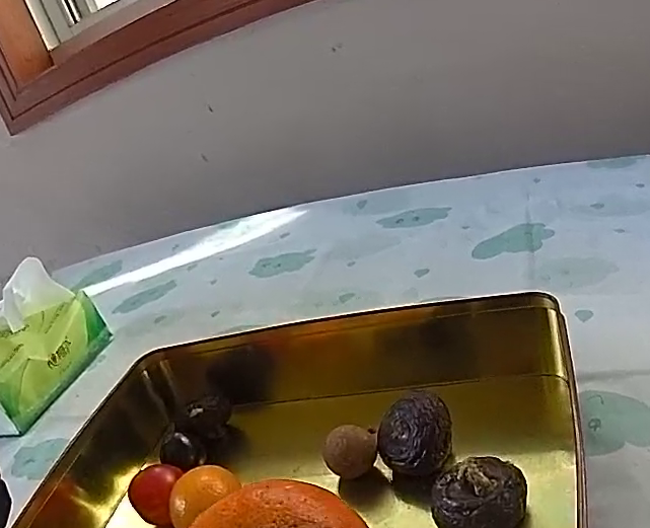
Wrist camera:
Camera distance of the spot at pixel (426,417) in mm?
Around 257 millimetres

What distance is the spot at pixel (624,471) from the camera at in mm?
Around 228 millimetres

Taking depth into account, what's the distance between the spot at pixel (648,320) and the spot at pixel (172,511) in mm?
Around 271 millimetres

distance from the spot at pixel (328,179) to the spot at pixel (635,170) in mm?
Around 391 millimetres

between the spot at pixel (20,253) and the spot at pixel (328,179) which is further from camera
The spot at pixel (20,253)

